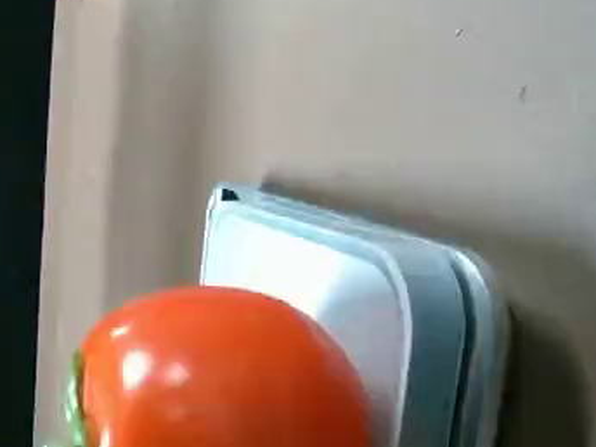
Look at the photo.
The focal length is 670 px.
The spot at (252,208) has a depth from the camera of 22.5 centimeters.
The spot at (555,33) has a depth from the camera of 16.0 centimeters.
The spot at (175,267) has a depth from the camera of 43.4 centimeters.
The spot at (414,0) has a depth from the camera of 21.1 centimeters.
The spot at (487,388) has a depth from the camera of 14.6 centimeters.
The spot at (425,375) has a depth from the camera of 13.9 centimeters.
